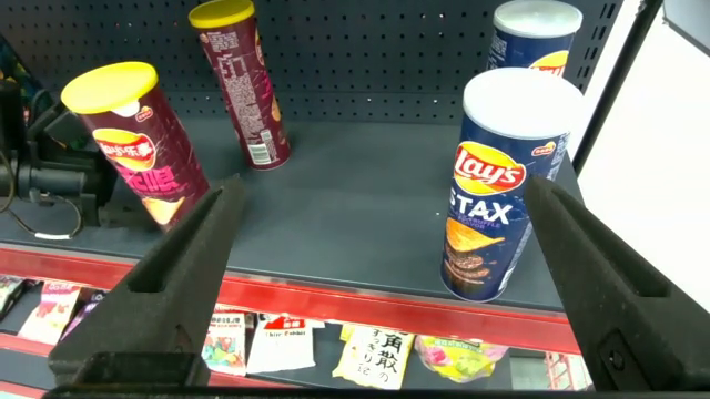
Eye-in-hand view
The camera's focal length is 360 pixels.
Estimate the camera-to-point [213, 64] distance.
16.0 inches
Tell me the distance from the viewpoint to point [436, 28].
18.0 inches
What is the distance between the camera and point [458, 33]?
18.0 inches
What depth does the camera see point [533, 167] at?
8.6 inches
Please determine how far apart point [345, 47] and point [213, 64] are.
7.0 inches
